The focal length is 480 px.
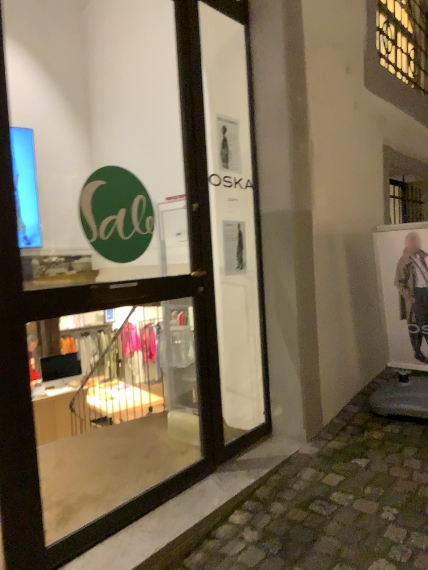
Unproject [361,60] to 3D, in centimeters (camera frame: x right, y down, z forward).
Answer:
(104, -154, 337)

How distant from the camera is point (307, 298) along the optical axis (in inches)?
108

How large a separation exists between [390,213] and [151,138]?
2144 millimetres

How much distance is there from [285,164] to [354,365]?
149cm

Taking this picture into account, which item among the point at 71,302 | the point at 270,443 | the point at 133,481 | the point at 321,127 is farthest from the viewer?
the point at 321,127

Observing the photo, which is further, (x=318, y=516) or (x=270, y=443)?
(x=270, y=443)

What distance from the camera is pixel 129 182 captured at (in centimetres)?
197

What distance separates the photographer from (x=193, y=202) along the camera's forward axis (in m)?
2.45

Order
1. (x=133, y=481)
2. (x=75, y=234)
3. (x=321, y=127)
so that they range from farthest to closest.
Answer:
1. (x=75, y=234)
2. (x=321, y=127)
3. (x=133, y=481)

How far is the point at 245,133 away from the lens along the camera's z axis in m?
2.86

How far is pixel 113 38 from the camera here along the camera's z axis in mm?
4414

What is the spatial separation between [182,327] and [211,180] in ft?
3.41

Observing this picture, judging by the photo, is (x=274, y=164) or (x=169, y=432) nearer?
(x=274, y=164)

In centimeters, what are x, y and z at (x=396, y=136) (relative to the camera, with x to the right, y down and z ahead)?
(153, -119, 397)

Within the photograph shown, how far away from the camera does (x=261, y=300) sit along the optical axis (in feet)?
9.09

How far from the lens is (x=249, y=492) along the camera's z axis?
2.23 metres

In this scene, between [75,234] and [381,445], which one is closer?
[381,445]

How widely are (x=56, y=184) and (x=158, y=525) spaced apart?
3538 mm

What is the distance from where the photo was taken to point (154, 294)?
2107mm

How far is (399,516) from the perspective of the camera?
1960 millimetres

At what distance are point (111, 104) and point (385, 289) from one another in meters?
3.08

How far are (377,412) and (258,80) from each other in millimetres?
2061

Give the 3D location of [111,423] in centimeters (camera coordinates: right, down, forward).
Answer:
(-68, 96, 318)
